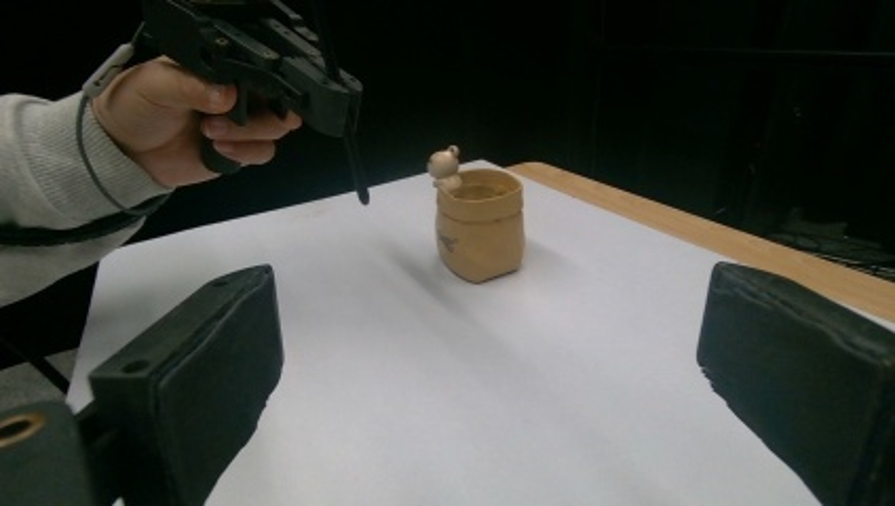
Q: Can you see the tan cup? (yes/no)
A: Yes.
